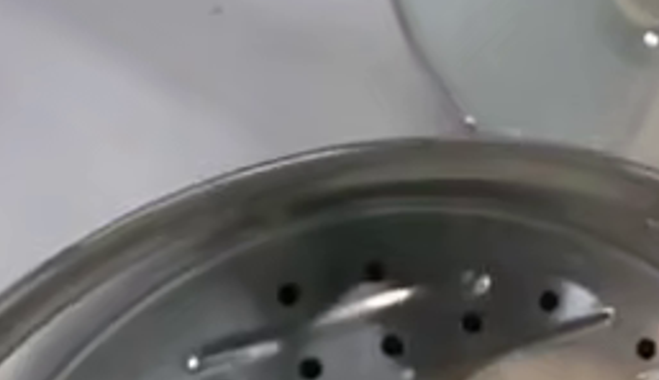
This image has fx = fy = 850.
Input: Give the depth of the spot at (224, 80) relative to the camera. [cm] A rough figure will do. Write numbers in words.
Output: forty-two centimetres
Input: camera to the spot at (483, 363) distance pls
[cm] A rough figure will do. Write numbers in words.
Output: twenty-six centimetres
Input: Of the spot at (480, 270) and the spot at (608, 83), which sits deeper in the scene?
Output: the spot at (608, 83)
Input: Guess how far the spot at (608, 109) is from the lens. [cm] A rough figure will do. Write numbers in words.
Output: forty-two centimetres
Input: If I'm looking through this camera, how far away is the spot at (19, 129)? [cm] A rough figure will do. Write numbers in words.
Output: forty-two centimetres
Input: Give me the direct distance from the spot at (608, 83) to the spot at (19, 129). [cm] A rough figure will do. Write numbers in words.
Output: twenty-seven centimetres
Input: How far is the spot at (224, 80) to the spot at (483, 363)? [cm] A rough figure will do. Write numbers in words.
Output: twenty-two centimetres
